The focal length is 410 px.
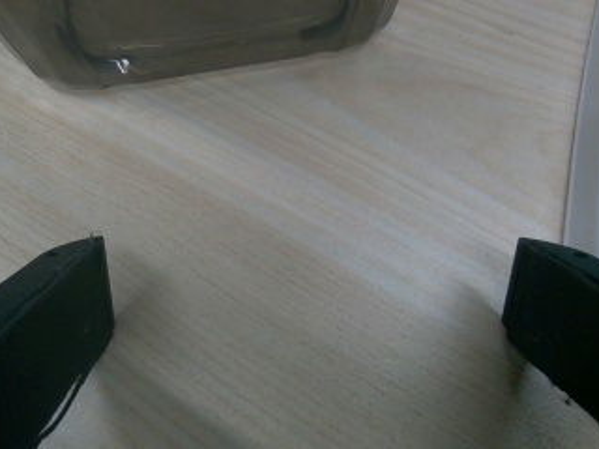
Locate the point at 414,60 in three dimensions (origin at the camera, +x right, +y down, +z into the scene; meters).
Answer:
(0.039, -0.055, 0.140)

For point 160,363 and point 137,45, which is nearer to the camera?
point 160,363

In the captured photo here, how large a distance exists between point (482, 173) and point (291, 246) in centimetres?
6.0

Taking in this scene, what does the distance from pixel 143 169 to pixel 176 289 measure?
0.125 feet

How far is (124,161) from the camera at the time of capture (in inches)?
4.49

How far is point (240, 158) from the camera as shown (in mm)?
117

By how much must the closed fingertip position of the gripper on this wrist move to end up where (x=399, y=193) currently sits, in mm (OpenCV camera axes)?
(27, -15, 2)

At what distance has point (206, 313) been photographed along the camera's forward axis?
9.6cm

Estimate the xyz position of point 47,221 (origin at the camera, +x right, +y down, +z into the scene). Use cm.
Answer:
(-6.7, -0.1, 10.4)

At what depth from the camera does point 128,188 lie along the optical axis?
110 millimetres

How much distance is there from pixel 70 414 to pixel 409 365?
75mm

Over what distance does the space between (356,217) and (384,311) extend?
2.6 cm

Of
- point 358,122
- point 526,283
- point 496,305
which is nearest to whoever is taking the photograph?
point 526,283

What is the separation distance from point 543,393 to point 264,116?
0.10 metres

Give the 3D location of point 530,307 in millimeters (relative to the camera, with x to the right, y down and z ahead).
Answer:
(44, 16, 81)

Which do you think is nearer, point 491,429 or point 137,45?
point 491,429

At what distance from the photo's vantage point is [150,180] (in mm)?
112

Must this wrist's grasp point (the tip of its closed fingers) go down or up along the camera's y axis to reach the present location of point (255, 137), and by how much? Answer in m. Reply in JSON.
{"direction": "up", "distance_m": 0.032}

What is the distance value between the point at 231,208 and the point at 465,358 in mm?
68

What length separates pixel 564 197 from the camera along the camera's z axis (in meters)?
0.12

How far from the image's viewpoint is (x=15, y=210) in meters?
0.10

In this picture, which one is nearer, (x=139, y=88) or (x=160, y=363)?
(x=160, y=363)

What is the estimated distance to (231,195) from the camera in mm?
111

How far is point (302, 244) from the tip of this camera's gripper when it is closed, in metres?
0.007

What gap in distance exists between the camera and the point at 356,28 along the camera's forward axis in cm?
13.9

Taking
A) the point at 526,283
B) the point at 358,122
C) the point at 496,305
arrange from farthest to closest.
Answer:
the point at 358,122, the point at 496,305, the point at 526,283

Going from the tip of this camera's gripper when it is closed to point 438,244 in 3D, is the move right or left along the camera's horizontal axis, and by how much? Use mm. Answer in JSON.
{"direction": "right", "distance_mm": 35}
